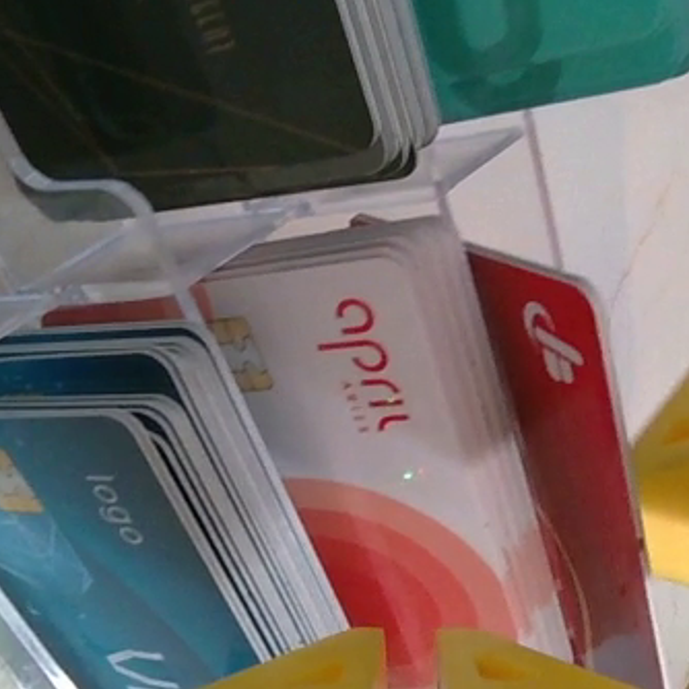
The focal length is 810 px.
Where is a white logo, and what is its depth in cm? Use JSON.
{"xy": [564, 357], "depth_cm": 10.0}
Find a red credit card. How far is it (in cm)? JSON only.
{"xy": [545, 316], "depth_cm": 9.9}
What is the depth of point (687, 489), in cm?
11.6
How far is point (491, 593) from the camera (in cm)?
11.9
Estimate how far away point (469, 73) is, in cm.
10.4
